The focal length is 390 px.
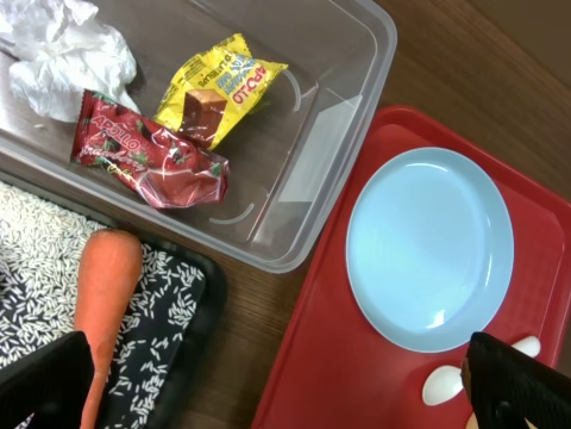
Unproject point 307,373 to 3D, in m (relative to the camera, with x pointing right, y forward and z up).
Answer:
(0.018, 0.327, -0.135)

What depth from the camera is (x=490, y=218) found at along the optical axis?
0.39m

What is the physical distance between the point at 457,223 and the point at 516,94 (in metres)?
0.17

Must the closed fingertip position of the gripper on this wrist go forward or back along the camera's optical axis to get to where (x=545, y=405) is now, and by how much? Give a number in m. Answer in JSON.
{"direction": "back", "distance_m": 0.027}

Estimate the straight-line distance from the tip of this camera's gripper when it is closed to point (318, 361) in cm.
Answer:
25.4

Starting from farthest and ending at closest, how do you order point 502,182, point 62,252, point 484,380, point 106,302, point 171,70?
1. point 502,182
2. point 171,70
3. point 62,252
4. point 106,302
5. point 484,380

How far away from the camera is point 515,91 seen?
41.9cm

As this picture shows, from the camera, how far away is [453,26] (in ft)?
1.29

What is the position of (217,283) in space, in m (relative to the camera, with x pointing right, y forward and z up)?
(-0.054, 0.303, -0.054)

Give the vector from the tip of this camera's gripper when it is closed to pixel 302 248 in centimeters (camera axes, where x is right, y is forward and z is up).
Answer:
(1.2, 13.0, 1.4)

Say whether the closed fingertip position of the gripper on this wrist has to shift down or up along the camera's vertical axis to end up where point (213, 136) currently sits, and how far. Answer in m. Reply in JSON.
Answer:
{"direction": "up", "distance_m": 0.089}

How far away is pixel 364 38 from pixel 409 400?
0.32m

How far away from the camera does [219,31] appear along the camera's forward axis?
1.022 ft

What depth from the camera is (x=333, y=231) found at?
0.34 metres

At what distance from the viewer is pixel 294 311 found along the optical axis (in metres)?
0.32

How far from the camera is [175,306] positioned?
29.4 cm

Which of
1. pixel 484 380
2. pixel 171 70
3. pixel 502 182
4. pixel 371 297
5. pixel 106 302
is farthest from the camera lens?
pixel 502 182

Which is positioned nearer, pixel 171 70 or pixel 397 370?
pixel 171 70

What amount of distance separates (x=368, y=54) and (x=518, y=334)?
0.33 m

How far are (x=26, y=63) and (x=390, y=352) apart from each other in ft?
1.17

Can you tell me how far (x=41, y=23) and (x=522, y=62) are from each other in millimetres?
455

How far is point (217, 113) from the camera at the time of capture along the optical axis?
270mm

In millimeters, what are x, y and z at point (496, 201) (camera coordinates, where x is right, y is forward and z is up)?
(209, 383, 12)

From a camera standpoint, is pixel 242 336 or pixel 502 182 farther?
pixel 502 182

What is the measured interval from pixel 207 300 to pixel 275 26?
220 mm

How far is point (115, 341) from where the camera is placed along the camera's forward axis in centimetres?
26.2

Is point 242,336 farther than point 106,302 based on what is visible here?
Yes
